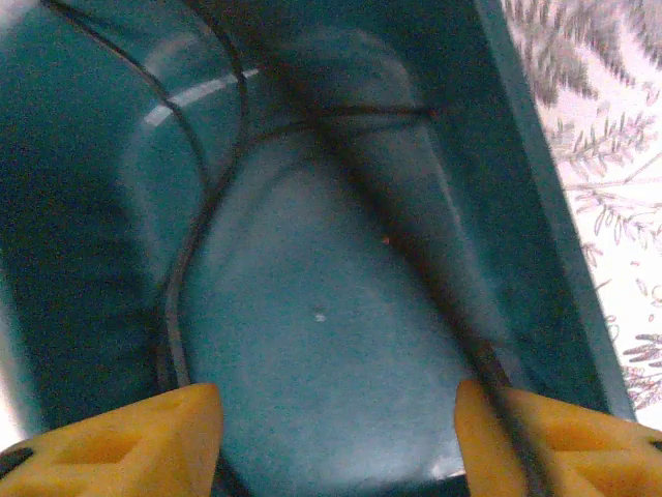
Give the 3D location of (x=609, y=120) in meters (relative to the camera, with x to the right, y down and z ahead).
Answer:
(0.104, -0.048, 0.150)

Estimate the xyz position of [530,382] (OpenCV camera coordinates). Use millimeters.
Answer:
(74, 50, 150)

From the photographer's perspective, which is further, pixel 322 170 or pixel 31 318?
pixel 322 170

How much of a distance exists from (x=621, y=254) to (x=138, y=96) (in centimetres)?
20.5

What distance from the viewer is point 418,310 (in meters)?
0.163

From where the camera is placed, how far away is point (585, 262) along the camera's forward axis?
92 millimetres

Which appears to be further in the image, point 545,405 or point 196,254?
point 196,254

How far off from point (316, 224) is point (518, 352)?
9.4 cm

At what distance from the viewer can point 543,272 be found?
10.8 cm

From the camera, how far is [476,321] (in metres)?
0.158

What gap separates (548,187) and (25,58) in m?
0.166

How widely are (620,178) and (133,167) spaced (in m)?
0.200

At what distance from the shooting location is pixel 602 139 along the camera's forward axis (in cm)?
15.1

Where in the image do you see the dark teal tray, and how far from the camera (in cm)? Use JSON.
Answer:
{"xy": [548, 197], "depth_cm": 9.4}

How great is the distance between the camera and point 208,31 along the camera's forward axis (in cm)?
16.2

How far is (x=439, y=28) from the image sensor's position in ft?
0.421

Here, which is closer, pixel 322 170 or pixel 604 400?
pixel 604 400

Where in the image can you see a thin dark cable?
(181, 259)

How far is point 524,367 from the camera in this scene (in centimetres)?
15.3
